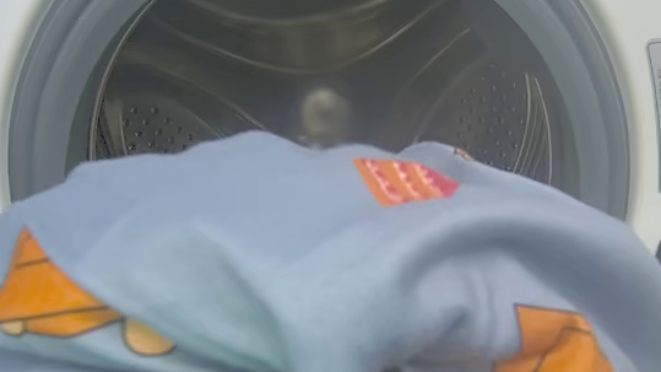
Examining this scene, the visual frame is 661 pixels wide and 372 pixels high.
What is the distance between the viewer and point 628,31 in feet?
0.960

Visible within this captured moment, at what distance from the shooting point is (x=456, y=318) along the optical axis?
83 millimetres

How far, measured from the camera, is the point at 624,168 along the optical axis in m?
0.313

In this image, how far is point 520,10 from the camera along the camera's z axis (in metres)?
0.288

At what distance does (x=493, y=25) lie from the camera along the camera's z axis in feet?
1.010

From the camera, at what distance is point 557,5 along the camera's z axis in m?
0.287

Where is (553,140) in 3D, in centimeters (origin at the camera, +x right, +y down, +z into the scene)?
(12.3, -2.5, 33.1)

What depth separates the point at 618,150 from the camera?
1.017 ft

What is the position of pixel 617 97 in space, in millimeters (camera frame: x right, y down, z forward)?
(144, -44, 300)

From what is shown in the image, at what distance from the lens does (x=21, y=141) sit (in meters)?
0.304

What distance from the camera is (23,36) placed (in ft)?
0.952
